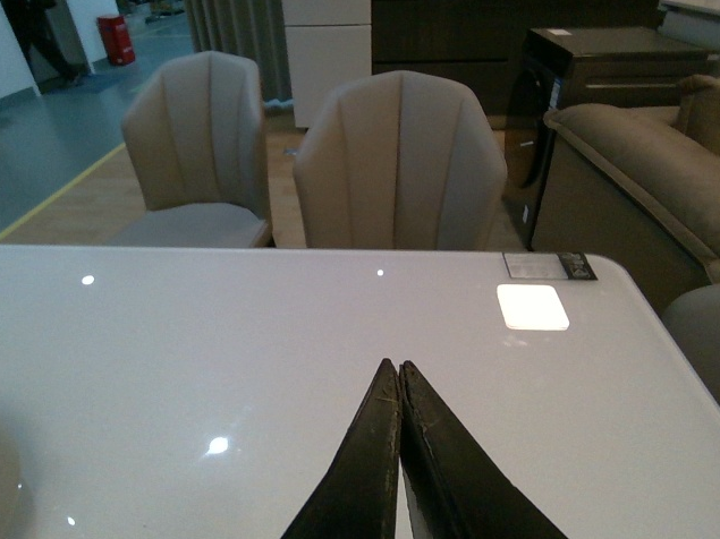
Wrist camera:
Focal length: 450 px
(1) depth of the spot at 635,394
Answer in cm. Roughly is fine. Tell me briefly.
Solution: Maybe 54 cm.
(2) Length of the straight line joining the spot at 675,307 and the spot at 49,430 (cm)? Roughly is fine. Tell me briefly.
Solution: approx 84 cm
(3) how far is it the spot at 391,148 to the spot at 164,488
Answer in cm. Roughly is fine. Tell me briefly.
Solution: They're about 80 cm apart.
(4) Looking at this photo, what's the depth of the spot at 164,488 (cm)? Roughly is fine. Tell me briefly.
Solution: 44 cm or so.
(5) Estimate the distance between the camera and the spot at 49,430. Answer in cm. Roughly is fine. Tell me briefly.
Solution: 50 cm.
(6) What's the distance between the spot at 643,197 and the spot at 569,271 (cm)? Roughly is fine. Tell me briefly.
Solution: Estimated: 61 cm.
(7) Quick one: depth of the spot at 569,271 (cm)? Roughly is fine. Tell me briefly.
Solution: Maybe 74 cm.
